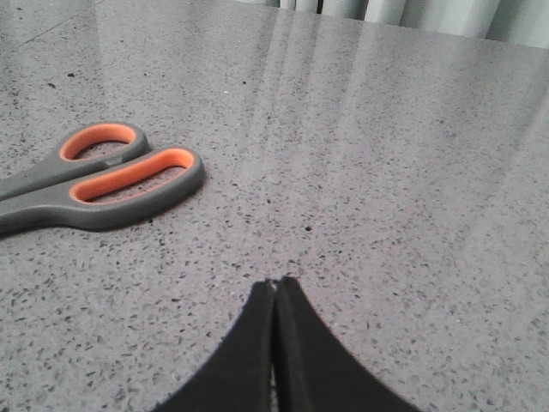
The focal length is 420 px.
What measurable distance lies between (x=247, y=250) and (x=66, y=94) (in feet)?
0.610

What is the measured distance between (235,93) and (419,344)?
22.8 cm

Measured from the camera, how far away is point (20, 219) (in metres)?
0.180

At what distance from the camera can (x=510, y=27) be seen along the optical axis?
1.904ft

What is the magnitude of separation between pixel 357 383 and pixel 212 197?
0.160 meters

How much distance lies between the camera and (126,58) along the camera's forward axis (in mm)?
350

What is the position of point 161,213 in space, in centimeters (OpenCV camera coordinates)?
(-5.6, 0.8, 20.2)

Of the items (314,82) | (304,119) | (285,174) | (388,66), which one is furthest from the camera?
(388,66)

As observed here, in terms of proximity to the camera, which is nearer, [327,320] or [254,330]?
[254,330]

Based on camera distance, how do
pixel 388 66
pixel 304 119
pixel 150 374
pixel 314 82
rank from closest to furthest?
pixel 150 374, pixel 304 119, pixel 314 82, pixel 388 66

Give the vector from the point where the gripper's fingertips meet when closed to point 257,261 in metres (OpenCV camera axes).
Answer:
(-0.010, -0.004, 0.067)

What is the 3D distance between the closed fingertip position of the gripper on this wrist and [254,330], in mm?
32

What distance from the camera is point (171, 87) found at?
316 millimetres

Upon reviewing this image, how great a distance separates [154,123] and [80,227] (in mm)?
103

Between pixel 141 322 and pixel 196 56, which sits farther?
pixel 196 56

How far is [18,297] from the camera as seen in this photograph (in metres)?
0.156

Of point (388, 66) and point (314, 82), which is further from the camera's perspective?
point (388, 66)

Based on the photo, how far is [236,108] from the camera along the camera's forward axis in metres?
0.301

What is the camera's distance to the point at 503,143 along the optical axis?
0.307 m

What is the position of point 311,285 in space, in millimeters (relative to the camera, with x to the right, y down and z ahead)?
(14, 37, 178)

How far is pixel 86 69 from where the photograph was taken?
32.3 centimetres

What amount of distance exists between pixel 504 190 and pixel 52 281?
0.245 meters

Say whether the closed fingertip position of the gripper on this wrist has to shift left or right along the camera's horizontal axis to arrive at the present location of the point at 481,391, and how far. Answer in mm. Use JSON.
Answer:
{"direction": "right", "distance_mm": 71}

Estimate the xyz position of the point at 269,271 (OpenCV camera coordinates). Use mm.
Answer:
(-3, 32, 180)

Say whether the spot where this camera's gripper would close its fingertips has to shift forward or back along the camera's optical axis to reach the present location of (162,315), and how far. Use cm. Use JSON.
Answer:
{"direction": "forward", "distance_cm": 4.0}

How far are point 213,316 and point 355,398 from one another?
0.341 feet

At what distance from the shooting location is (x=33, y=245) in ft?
0.579
